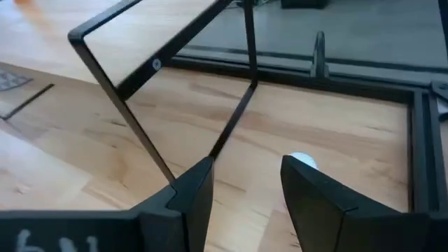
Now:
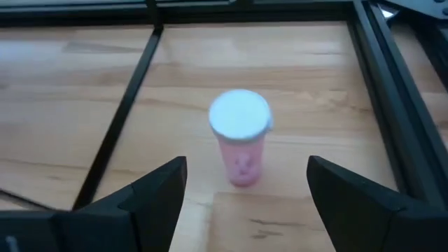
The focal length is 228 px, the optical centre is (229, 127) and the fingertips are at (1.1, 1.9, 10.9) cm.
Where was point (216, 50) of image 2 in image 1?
[293, 108]
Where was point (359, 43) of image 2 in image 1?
[411, 127]
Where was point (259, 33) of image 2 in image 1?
[329, 101]
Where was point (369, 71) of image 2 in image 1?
[412, 152]
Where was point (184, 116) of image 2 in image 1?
[261, 154]
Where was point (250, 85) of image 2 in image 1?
[314, 142]
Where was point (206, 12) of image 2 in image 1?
[291, 78]
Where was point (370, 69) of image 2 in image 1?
[413, 151]
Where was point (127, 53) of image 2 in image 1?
[230, 98]
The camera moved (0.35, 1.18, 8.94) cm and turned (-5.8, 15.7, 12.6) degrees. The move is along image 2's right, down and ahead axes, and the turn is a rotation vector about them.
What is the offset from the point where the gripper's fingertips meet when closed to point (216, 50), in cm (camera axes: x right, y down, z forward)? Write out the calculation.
Match in image 1: (293, 108)
Lens distortion: small
With the camera's turn undone = (293, 108) rotated by (5.8, -15.7, -12.6) degrees = (222, 79)
Disparity in y = 79 − 50 = 29 px
Pixels from centre = 79 − 127 = -48 px
Depth = (focal length × move down − pixels from centre × move ahead) / disparity = (228 × 1.18 − (-48) × 8.94) / 29 = (269.04 − (-429.12)) / 29 = 698.16 / 29 = 24.1 cm
Right of the camera = (x − centre x) × depth / focal length = (216 − 229) × 24.1 / 228 = -1.4 cm
Down from the camera = (y − centre y) × depth / focal length = (50 − 127) × 24.1 / 228 = -8.1 cm
Offset = (right, down, depth) − fingertips = (-1.4, -8.1, 24.1) − (1.1, 1.9, 10.9) = (-2.5, -10.0, 13.2) cm
Between the fingers? no
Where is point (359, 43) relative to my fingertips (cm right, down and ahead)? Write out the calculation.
Match in image 1: (411, 127)
Lens distortion: small
With the camera's turn undone = (411, 127) rotated by (5.8, -15.7, -12.6) degrees = (321, 78)
Disparity in x = 321 − 359 = -38 px
Pixels from centre = 321 − 229 = 92 px
Depth = (focal length × move right − pixels from centre × move ahead) / disparity = (228 × 0.35 − 92 × 8.94) / (-38) = (79.8 − 822.48) / (-38) = -742.68 / (-38) = 19.5 cm
Right of the camera ≈ 11.3 cm
Down from the camera ≈ -7.3 cm
Offset = (right, down, depth) − fingertips = (11.3, -7.3, 19.5) − (1.1, 1.9, 10.9) = (10.2, -9.2, 8.6) cm
Between the fingers? no
